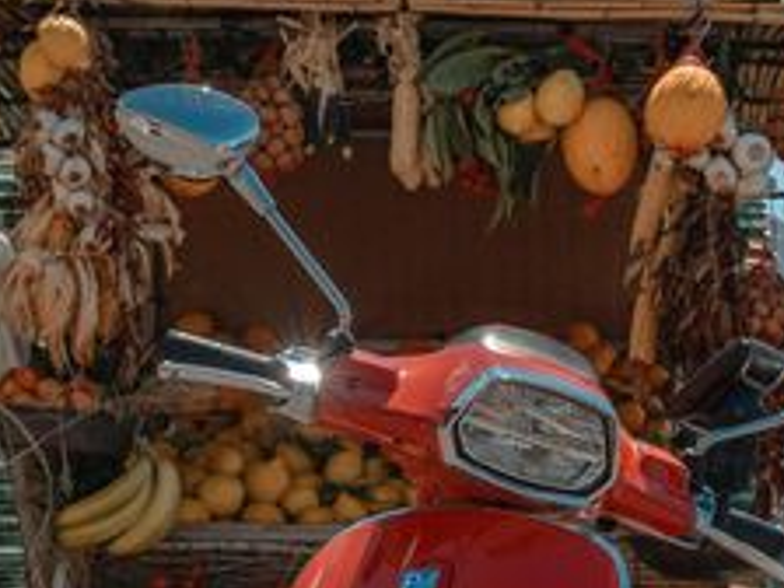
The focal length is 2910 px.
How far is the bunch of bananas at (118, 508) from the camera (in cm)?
800.8
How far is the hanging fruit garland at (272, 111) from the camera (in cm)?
786.7
